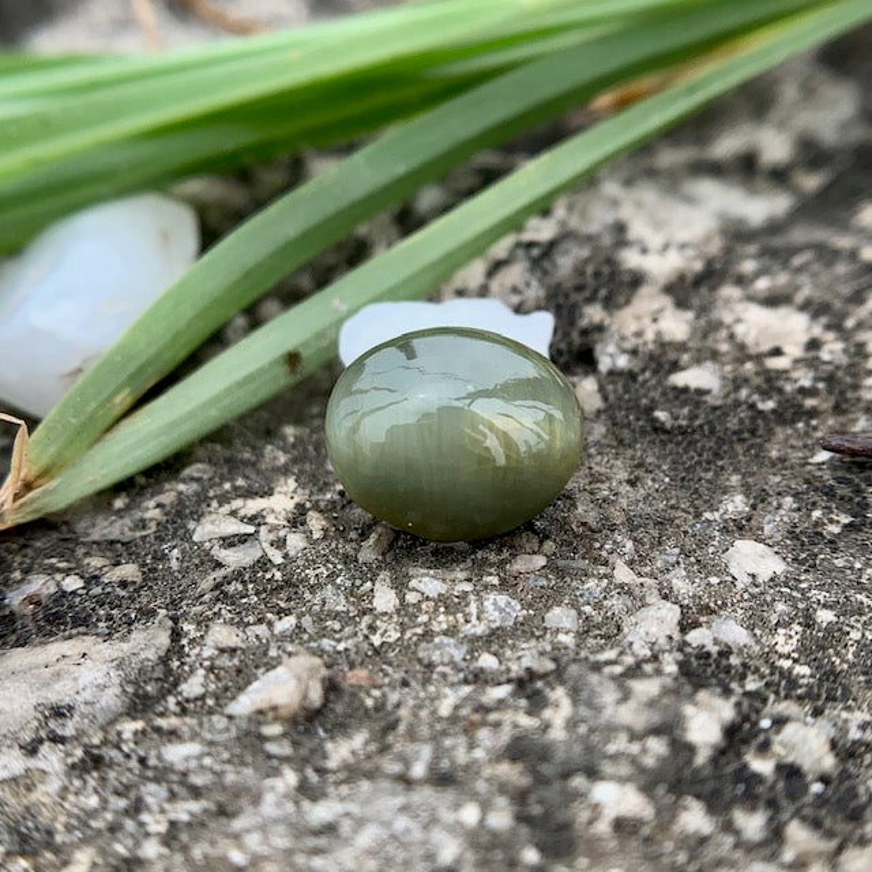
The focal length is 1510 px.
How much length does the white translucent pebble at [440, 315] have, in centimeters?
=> 1.4
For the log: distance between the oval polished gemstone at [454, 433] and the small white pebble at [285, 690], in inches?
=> 0.7
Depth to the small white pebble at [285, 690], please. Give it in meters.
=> 0.081
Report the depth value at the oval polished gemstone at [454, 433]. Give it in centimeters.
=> 8.4
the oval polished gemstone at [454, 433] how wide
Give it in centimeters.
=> 1.4
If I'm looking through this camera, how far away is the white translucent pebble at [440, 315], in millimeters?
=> 99
